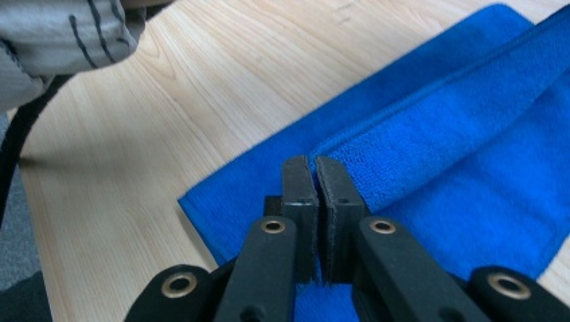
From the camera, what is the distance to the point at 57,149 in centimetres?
21.3

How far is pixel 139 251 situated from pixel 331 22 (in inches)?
10.29

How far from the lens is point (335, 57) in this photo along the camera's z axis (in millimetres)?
256

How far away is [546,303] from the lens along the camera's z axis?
0.160ft

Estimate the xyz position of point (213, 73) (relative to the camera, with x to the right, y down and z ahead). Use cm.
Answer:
(-6.2, -7.6, 25.3)

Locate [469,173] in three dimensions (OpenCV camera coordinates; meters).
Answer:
(0.112, 0.008, 0.175)

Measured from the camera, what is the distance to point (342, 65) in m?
0.249

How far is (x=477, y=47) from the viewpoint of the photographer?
22.9 centimetres

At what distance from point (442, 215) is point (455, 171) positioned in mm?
31

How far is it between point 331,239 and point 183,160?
0.494ft

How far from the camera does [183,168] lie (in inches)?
7.74

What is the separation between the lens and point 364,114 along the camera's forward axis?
201 mm

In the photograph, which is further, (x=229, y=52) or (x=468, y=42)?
(x=229, y=52)

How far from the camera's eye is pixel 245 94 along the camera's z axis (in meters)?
0.235

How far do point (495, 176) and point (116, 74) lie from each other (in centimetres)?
30.4

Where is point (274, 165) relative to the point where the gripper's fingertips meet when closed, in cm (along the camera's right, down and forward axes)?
(-1.5, -0.3, 7.1)

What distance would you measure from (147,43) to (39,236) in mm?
198

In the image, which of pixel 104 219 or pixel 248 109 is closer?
pixel 104 219

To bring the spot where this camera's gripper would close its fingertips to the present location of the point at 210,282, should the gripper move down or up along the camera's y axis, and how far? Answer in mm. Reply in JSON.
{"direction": "down", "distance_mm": 17}

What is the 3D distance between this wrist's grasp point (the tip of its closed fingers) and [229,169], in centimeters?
8.1

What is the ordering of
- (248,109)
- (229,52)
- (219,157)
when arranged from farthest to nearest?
(229,52)
(248,109)
(219,157)

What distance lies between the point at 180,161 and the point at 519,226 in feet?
0.674

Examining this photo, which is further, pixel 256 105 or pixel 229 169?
pixel 256 105

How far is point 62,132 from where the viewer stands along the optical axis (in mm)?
224

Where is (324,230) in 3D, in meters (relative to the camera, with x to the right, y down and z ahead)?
(0.011, 0.019, 0.079)

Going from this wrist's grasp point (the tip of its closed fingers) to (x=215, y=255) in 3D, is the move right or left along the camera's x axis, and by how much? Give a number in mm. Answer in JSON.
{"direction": "left", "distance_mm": 45}

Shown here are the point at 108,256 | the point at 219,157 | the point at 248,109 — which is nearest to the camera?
the point at 108,256
